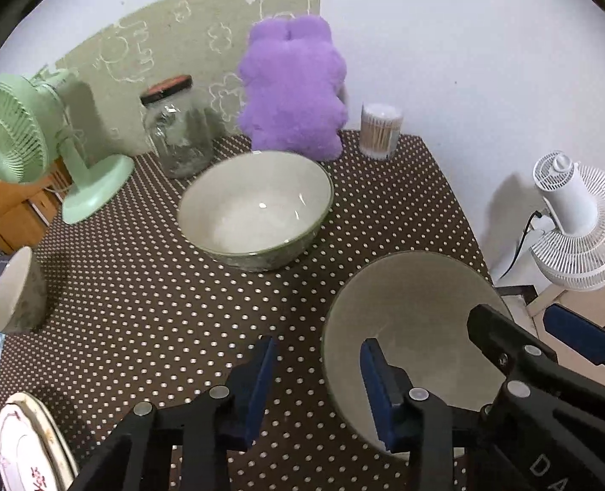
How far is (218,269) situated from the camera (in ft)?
0.787

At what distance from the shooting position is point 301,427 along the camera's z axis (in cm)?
15.1

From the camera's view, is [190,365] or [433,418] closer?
[433,418]

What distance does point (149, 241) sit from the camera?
26.9 cm

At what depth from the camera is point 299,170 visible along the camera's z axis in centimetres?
22.8

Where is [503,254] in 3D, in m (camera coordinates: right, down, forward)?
(0.438, 0.007, 0.449)

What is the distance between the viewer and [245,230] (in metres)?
0.234

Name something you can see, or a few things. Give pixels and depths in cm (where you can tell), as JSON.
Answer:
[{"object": "dotted brown table", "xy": [144, 319], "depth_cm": 20.8}, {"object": "wooden chair", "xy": [4, 213]}, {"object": "small bowl", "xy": [16, 294]}, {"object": "cotton-swab tub", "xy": [380, 128], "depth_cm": 30.3}, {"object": "glass jar", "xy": [178, 128]}, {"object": "green fan", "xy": [16, 136]}]

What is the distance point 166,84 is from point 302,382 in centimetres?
35.7

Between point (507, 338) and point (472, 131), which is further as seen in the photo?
point (472, 131)

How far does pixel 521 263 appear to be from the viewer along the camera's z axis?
2.393ft

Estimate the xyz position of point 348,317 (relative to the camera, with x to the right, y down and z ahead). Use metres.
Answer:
(0.025, 0.039, 0.136)

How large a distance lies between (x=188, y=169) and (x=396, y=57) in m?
0.346

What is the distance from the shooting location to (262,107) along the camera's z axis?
283 millimetres

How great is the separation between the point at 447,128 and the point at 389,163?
0.180 metres

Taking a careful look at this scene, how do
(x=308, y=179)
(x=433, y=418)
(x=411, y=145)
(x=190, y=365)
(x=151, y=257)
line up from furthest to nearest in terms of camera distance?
1. (x=411, y=145)
2. (x=151, y=257)
3. (x=308, y=179)
4. (x=190, y=365)
5. (x=433, y=418)

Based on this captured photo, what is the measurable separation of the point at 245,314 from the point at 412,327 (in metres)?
0.132

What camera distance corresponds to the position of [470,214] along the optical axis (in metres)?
0.553
